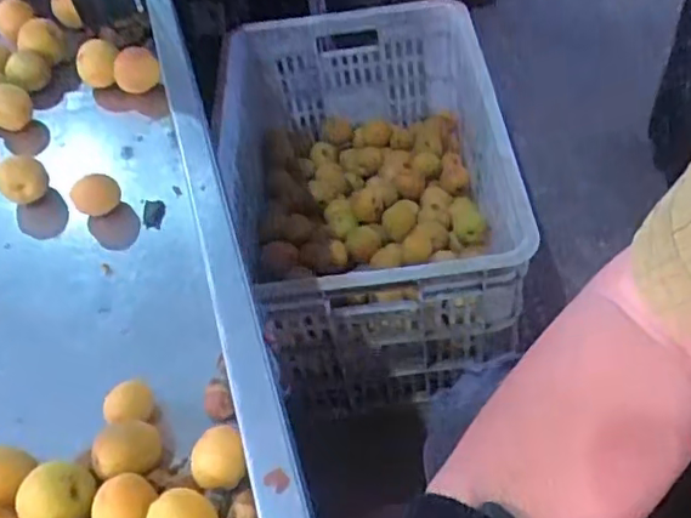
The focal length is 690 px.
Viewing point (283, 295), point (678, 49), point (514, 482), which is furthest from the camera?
point (678, 49)

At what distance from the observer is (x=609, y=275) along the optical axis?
315 mm

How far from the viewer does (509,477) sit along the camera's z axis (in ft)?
0.87

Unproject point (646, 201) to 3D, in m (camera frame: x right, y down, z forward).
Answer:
(0.476, -0.090, 1.070)

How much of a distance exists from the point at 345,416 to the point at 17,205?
456 millimetres

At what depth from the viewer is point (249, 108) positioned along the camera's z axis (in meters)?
1.19

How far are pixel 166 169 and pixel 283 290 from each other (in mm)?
164

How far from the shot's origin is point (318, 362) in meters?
0.83

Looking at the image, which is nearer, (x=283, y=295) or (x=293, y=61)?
(x=283, y=295)

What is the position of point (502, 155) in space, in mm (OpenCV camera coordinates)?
(184, -121, 804)

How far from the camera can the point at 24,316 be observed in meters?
0.56

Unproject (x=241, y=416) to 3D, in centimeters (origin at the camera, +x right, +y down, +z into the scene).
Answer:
(-6.2, 9.4, 41.2)

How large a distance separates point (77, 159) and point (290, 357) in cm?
31.0

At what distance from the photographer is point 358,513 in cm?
89.7

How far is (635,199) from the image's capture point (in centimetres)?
105.8

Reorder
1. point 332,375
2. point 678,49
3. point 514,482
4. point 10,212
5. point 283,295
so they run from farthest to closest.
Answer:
point 678,49
point 332,375
point 283,295
point 10,212
point 514,482

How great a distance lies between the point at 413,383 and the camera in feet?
2.92

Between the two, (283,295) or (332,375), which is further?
(332,375)

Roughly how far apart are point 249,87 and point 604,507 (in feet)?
3.33

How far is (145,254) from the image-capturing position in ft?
1.95

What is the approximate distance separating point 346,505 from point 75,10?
691 mm

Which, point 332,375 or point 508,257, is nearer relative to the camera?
point 508,257

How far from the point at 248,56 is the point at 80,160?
48.3 centimetres
